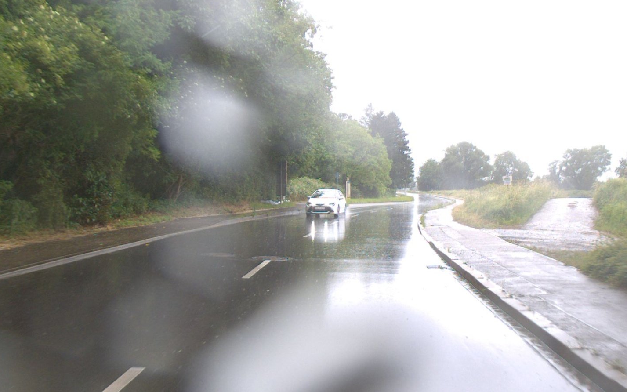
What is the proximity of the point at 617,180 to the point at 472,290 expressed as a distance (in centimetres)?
2166

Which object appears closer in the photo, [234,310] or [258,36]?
[234,310]

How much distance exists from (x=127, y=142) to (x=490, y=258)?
544 inches

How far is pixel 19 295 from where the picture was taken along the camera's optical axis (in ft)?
63.8

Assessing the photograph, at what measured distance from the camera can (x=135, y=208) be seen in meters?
27.7

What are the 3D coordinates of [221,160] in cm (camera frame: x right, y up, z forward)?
(-449, 168, 3514)

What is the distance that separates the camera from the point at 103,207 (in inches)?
889

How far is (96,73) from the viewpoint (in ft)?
62.7

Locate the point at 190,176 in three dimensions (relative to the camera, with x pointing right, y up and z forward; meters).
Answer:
(-5.34, 0.83, 31.07)

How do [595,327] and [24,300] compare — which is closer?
[595,327]

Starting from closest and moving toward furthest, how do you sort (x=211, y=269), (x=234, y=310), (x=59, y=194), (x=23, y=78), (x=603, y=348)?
(x=603, y=348) < (x=234, y=310) < (x=23, y=78) < (x=59, y=194) < (x=211, y=269)

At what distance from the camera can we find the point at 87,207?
21985mm

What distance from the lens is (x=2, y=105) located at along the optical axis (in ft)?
53.8

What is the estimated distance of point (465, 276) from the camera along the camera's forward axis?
12.3 m

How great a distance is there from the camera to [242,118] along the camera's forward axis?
3355cm

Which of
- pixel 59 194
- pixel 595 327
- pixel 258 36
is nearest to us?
pixel 595 327

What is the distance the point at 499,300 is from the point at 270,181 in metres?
38.3

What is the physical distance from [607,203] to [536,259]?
683 inches

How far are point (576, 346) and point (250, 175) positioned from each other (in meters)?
35.3

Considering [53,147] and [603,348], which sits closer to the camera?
[603,348]

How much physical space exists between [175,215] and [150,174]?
2183mm

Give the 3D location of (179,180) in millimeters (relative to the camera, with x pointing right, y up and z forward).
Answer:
(-5605, 614, 30171)

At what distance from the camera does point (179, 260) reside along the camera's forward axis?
30.3 meters
